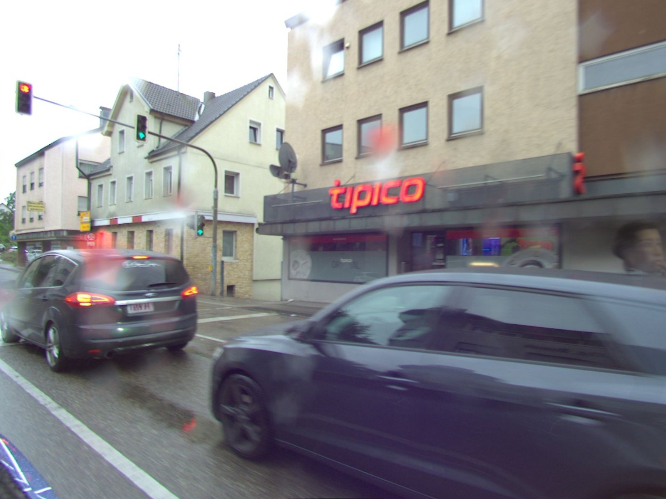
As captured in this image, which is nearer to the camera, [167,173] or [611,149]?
[611,149]

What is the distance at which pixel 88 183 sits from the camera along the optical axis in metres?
31.6

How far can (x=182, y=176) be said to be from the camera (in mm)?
18915

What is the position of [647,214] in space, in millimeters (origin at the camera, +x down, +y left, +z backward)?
(-577, -5276, -6905)

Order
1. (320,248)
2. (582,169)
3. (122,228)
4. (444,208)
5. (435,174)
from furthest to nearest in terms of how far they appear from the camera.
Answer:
(122,228) > (320,248) > (435,174) > (444,208) > (582,169)

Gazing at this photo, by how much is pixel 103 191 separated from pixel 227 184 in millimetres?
9721

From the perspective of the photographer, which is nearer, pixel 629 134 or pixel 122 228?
pixel 629 134

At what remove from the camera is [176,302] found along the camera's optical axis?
579 cm

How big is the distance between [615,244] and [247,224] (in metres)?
16.2

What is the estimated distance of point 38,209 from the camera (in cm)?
3266

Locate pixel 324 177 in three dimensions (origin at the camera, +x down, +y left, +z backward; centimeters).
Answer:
(-225, 26, -1341)

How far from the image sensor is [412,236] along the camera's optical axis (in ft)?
39.2

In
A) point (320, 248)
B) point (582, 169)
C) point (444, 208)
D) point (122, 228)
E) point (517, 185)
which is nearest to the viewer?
point (582, 169)

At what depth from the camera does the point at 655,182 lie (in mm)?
7819

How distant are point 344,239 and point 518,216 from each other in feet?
18.4

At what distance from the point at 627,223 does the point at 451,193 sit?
3416 millimetres

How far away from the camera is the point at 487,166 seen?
387 inches

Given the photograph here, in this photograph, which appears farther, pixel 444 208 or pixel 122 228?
pixel 122 228

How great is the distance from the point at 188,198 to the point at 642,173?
1657cm

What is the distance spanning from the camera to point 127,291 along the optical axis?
5296 millimetres

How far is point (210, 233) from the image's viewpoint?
19.8 metres

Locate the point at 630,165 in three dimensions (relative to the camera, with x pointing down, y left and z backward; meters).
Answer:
(-1.59, -5.79, -8.01)

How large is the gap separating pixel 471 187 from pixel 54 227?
32176mm
